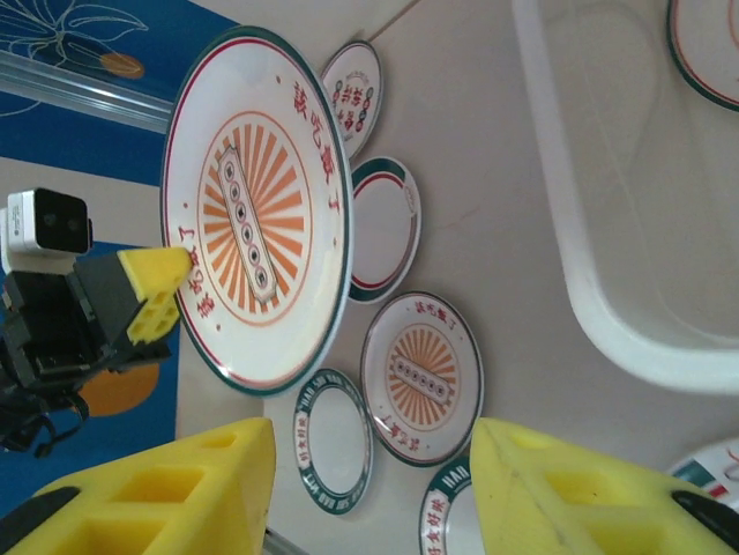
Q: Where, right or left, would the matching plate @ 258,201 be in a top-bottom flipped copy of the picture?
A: left
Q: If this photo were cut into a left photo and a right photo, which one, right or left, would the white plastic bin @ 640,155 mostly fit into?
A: right
